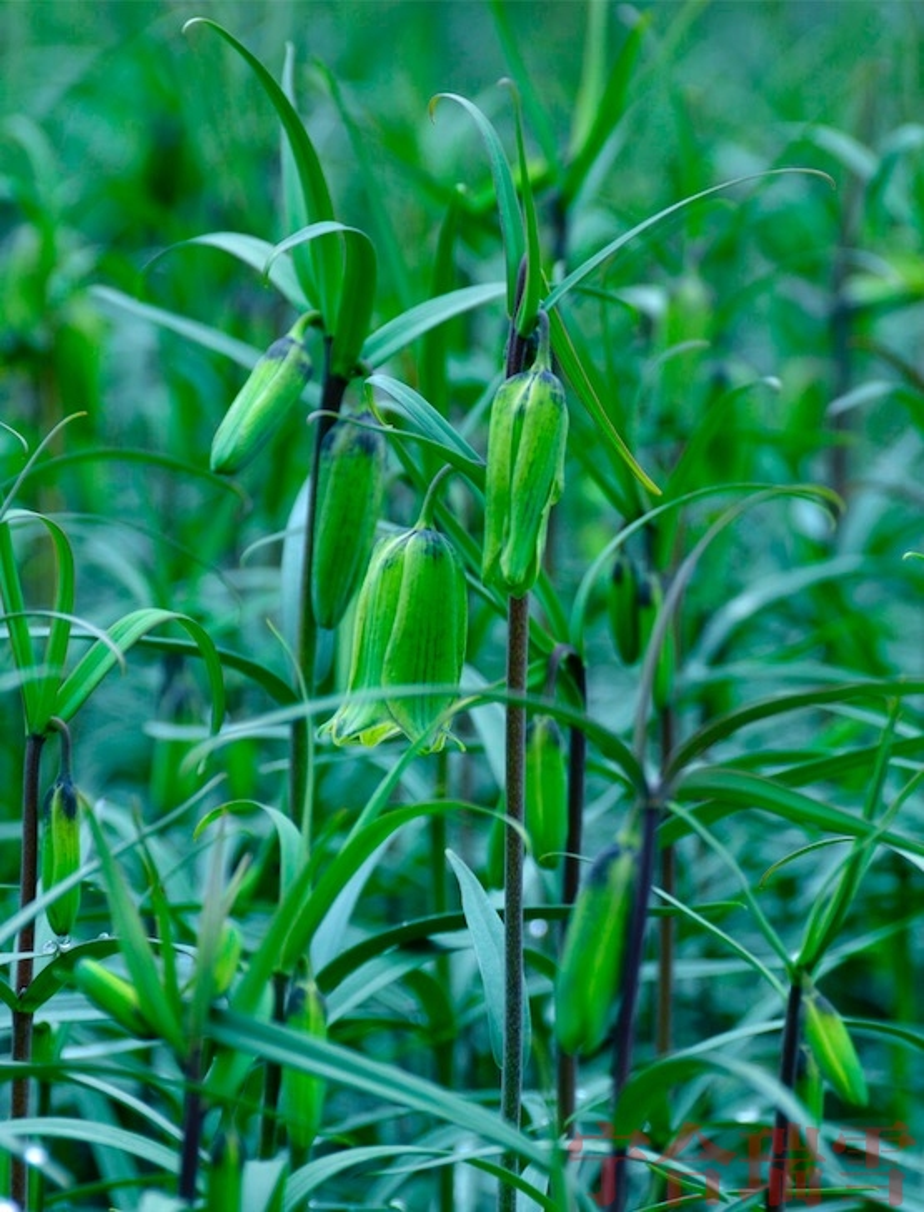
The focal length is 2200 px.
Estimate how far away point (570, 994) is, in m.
0.27
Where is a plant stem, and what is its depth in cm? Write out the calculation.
Position in the image: (513, 876)
Edge pixels: (508, 1211), (518, 601)
Size in pixels = sqrt((518 - 508)**2 + (1211 - 601)**2) = 610 px
Physical size ~ 8.8 cm
Distance = focal length * physical size / size in pixels = 2200 * 8.8 / 610 = 31.7 cm
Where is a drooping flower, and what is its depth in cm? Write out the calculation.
Position in the image: (405, 643)
Edge pixels: (385, 740), (430, 526)
Size in pixels = sqrt((430 - 385)**2 + (740 - 526)**2) = 219 px
Physical size ~ 3.2 cm
Distance = focal length * physical size / size in pixels = 2200 * 3.2 / 219 = 32.1 cm
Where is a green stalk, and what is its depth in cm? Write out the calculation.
Position in the image: (305, 611)
Edge pixels: (305, 841), (330, 342)
Size in pixels = sqrt((330 - 305)**2 + (841 - 342)**2) = 500 px
Physical size ~ 8.1 cm
Distance = focal length * physical size / size in pixels = 2200 * 8.1 / 500 = 35.6 cm
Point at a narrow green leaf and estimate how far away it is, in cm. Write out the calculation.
Position in the image: (370, 1081)
Edge pixels: (213, 1018), (546, 1147)
Size in pixels = sqrt((546 - 213)**2 + (1147 - 1018)**2) = 357 px
Physical size ~ 4.4 cm
Distance = focal length * physical size / size in pixels = 2200 * 4.4 / 357 = 27.1 cm
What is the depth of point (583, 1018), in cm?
27.1
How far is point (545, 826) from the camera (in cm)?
34.5
